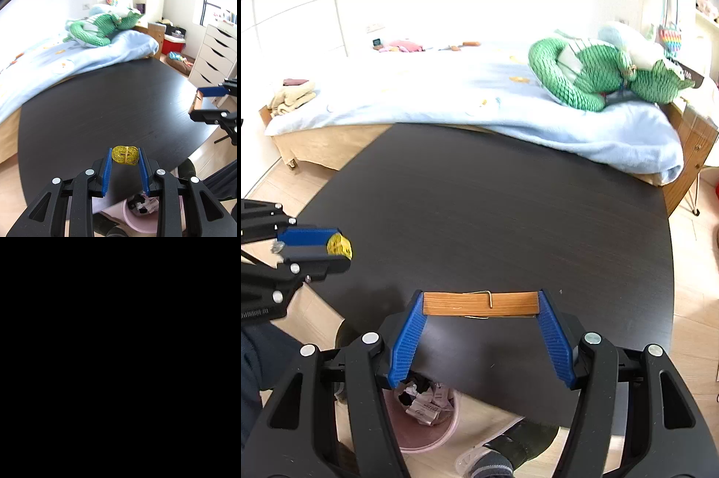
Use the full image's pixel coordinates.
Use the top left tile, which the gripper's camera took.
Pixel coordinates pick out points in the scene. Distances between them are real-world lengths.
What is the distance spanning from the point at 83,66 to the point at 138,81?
7.97 inches

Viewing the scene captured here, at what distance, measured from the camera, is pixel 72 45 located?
58.0 cm

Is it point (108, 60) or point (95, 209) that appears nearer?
point (95, 209)

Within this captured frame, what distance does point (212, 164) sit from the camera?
49.1cm

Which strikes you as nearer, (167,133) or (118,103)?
(167,133)

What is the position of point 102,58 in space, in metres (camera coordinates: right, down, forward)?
(-0.061, -0.223, 0.372)

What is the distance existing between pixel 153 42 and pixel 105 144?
0.44 metres

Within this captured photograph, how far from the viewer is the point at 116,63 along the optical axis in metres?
0.40

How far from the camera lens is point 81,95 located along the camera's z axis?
0.996 feet

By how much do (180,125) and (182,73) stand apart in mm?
1133

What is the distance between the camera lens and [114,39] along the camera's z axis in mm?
451

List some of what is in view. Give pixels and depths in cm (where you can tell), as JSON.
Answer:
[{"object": "dark round table", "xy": [91, 109], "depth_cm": 26.9}, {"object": "blanket-covered bed", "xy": [33, 73]}]

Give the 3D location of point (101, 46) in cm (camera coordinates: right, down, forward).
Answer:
(-7.5, -30.5, 40.3)

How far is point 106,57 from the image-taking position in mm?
376

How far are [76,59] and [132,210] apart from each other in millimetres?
671

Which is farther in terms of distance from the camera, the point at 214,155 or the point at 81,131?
the point at 214,155

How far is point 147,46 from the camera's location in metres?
0.38

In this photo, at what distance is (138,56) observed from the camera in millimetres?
404
